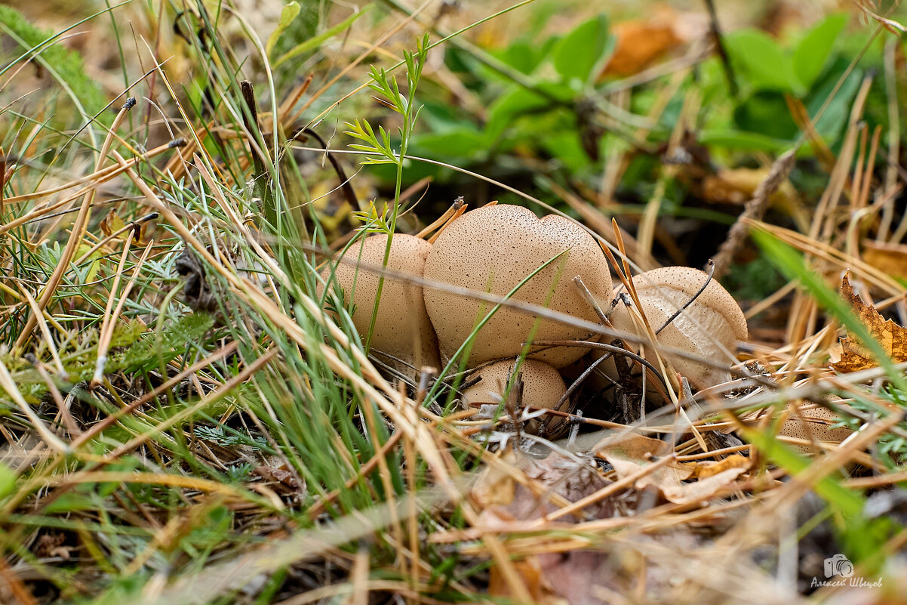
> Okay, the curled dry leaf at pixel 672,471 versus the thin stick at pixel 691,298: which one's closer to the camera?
The curled dry leaf
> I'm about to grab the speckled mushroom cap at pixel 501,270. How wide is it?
0.042 metres
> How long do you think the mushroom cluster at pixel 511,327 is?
0.100 metres
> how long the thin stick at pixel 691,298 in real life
0.023 metres
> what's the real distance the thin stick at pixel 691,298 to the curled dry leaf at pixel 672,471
0.050 metres
